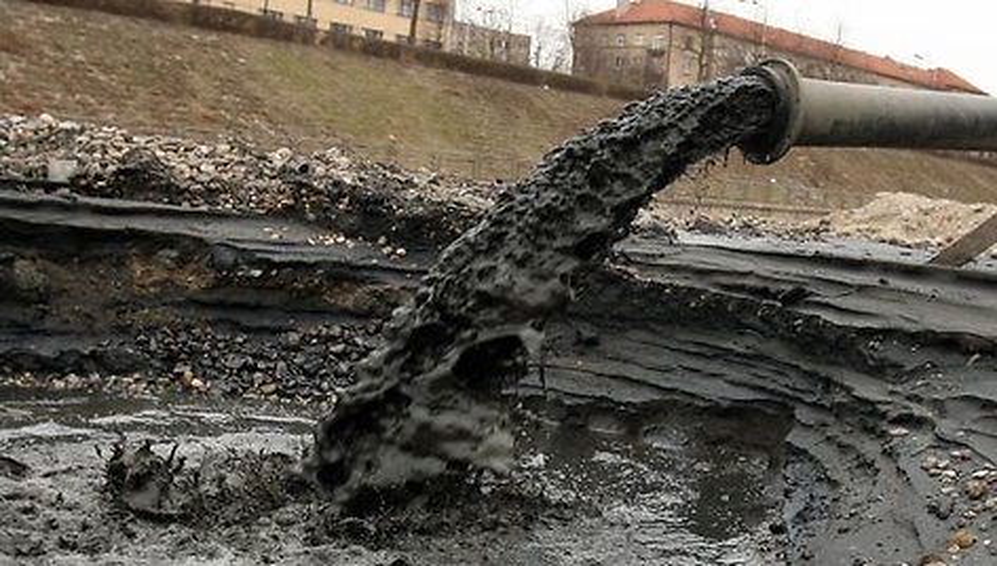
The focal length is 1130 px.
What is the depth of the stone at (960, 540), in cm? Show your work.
Endpoints: (948, 539), (977, 539)
True span ≈ 12.8 cm
Span in the image = 977 − 948 = 29 px
Distance from the camera = focal length × true span ÷ span in the image = 1130 × 12.8 ÷ 29 = 498.8 cm
